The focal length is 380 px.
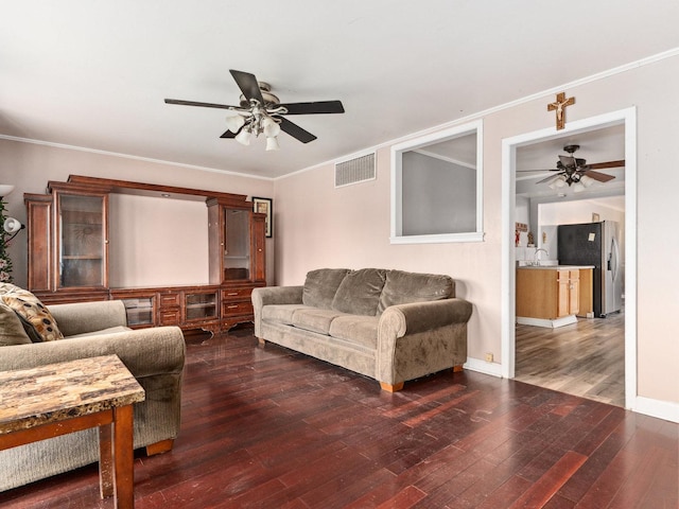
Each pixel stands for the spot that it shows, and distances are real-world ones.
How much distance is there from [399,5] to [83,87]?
2610mm

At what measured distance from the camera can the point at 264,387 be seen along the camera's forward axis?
3.16m

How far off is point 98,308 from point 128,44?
209cm

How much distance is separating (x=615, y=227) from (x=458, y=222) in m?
4.21

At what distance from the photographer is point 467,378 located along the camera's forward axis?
11.3ft

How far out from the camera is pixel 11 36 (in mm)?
2334

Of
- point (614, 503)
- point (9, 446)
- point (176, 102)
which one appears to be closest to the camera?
point (9, 446)

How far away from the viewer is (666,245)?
2578 millimetres

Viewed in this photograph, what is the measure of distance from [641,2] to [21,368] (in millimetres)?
3581

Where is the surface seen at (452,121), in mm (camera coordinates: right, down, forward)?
(1152, -1357, 3832)

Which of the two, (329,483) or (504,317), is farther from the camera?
(504,317)

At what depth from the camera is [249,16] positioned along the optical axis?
216cm

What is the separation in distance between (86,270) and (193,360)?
1.79 meters

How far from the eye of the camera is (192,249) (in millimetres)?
5680

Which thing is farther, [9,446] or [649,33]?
[649,33]

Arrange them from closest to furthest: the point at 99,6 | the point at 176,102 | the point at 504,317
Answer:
the point at 99,6 < the point at 176,102 < the point at 504,317

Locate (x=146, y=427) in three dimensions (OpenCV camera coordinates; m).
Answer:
(-1.04, 0.93, 2.02)

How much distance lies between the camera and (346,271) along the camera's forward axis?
4723 mm

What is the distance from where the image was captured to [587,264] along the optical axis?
7.18m

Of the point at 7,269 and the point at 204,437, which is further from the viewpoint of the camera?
the point at 7,269

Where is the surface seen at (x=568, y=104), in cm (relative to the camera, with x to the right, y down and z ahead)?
(184, -121, 303)

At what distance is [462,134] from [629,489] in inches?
124

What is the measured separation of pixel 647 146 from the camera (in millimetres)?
2662
